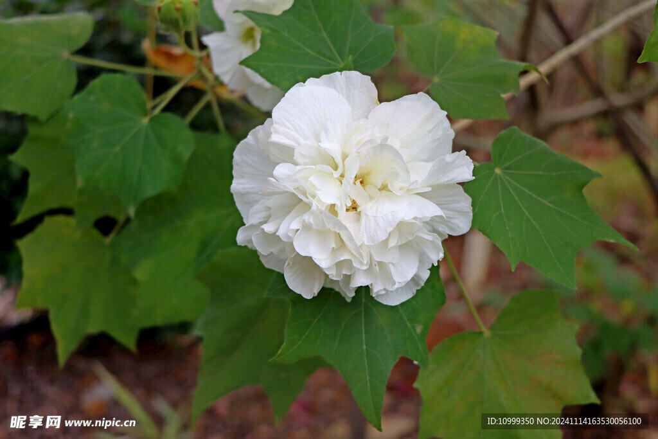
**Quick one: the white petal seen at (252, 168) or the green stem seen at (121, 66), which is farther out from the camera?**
the green stem

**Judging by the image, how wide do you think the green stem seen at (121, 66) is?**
0.3 centimeters

